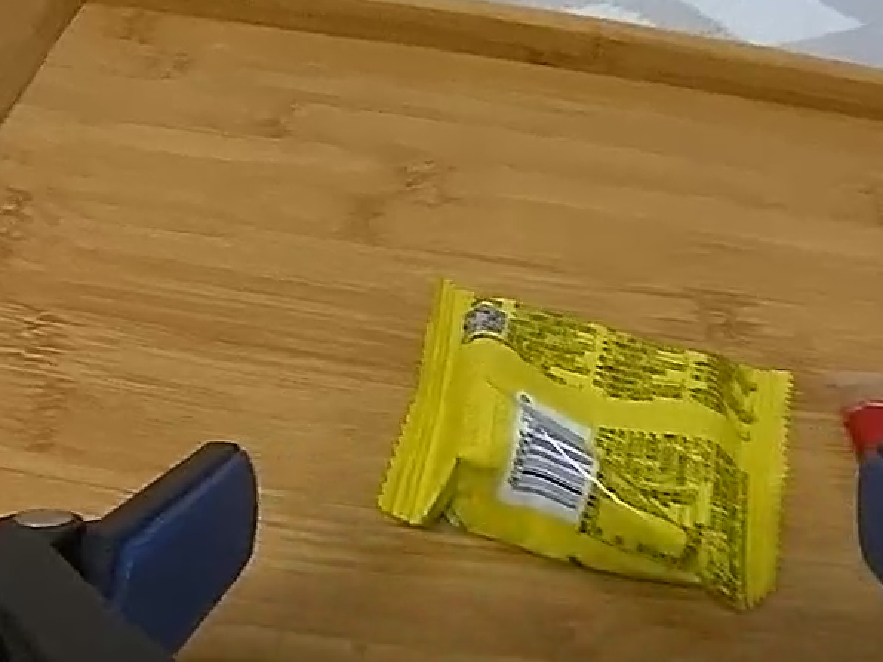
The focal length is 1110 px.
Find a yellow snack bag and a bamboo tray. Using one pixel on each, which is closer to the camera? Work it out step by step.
Yellow snack bag: at (556, 434), depth ≈ 23.0 cm
Bamboo tray: at (185, 200), depth ≈ 29.7 cm
Comparison: 23.0 < 29.7
Answer: yellow snack bag
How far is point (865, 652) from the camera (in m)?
0.217
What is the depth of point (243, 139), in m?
0.323
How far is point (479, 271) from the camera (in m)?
0.297
